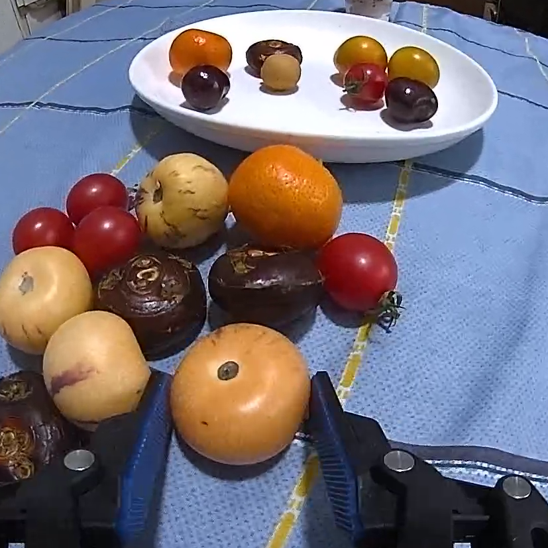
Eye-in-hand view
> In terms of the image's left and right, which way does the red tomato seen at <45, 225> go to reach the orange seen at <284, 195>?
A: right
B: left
A
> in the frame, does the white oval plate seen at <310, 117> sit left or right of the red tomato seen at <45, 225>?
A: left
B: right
B
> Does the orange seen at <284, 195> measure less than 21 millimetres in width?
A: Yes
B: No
B
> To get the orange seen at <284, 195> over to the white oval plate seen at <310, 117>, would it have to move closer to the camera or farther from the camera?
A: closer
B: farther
B
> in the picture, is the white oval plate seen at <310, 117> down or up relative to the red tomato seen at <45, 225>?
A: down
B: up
B
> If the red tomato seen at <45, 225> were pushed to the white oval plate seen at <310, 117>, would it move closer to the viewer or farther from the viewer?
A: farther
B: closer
A
